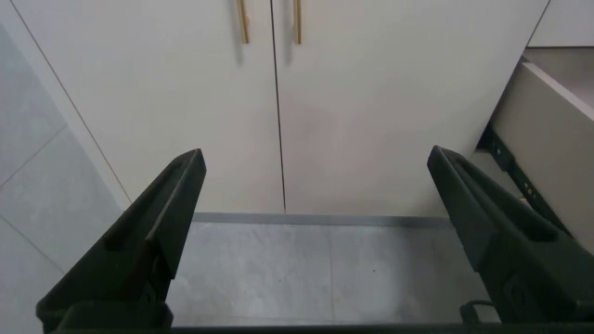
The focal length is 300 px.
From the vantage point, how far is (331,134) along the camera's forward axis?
576 mm

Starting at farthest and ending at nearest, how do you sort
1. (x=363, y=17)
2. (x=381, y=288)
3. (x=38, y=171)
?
(x=381, y=288) → (x=38, y=171) → (x=363, y=17)

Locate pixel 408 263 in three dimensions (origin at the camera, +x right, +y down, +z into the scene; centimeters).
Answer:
(28.5, 23.3, 76.8)

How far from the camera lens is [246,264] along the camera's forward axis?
0.780 m

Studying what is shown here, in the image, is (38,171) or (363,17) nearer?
(363,17)

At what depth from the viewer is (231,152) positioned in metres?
0.616

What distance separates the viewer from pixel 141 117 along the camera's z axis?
21.96 inches

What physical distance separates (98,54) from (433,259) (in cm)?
83.0

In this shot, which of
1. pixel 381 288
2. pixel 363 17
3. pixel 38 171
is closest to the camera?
pixel 363 17

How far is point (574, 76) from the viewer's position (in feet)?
1.765

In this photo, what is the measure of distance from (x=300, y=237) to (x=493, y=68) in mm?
579

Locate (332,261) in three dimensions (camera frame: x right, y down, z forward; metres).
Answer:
(0.094, 0.231, 0.782)

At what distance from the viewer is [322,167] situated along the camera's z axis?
638mm

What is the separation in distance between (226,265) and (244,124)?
399mm

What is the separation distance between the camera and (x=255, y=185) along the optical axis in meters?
0.683

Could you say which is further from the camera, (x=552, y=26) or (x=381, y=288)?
(x=381, y=288)

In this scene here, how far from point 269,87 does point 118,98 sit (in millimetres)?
267

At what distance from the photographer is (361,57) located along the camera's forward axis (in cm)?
47.0

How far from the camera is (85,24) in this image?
1.464 feet

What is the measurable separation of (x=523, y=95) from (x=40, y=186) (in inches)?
32.21

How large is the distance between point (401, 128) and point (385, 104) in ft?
0.209

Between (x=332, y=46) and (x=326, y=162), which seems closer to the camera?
(x=332, y=46)

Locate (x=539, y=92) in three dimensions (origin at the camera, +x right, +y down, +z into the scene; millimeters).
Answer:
(359, -116, 446)
